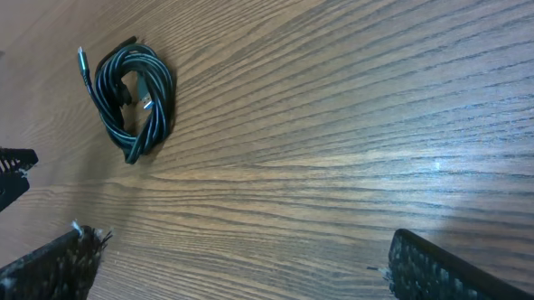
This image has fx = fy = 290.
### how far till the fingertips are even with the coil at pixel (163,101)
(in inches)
The coil at pixel (163,101): 8 inches.

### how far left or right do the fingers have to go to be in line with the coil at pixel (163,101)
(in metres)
Looks like 0.09 metres to the left.

